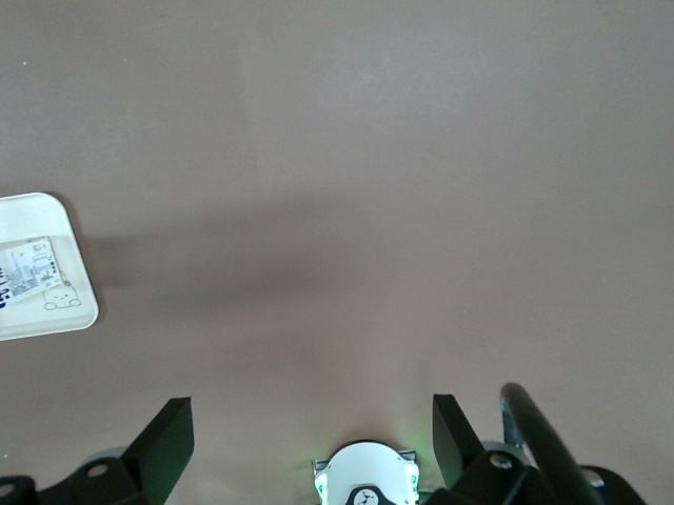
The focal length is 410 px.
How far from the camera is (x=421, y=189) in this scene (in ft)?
1.948

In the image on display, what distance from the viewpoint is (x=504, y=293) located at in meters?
0.640

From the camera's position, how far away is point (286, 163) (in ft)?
1.911

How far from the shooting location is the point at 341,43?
0.538 metres

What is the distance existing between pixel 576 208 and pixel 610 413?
38.3cm

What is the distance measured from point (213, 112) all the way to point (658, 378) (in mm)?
834

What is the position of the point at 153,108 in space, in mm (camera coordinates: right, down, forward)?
(-258, -201, 560)

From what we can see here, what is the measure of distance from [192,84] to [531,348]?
0.657 meters

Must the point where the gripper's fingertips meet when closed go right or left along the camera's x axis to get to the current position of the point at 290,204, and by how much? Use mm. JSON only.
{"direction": "left", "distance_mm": 62}

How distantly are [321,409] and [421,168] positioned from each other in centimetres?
43.5

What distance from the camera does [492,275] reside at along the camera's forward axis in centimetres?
63.2

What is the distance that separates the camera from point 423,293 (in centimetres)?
64.0

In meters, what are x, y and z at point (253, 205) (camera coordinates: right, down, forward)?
(-0.127, -0.071, 0.600)

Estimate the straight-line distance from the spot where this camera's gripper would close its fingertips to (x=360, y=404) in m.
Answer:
0.574

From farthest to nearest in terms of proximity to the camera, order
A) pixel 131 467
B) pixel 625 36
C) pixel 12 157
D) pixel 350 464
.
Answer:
pixel 350 464, pixel 12 157, pixel 625 36, pixel 131 467

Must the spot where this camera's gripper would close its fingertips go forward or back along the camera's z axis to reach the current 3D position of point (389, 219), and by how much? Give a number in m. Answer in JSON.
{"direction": "forward", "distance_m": 0.442}

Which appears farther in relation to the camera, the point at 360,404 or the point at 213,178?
the point at 360,404

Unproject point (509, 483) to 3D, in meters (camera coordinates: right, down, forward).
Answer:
(0.041, 0.055, 0.097)

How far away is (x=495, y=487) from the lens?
0.310 feet

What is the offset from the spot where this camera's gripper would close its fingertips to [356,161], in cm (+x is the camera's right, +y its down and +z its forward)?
(3.5, -19.2, 41.8)

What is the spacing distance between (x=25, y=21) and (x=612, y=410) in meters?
1.072

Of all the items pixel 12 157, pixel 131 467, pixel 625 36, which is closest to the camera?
pixel 131 467

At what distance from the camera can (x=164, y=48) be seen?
538 mm

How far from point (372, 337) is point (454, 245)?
0.643 feet

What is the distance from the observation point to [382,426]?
71.3 centimetres

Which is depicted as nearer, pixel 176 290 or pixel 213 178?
pixel 213 178
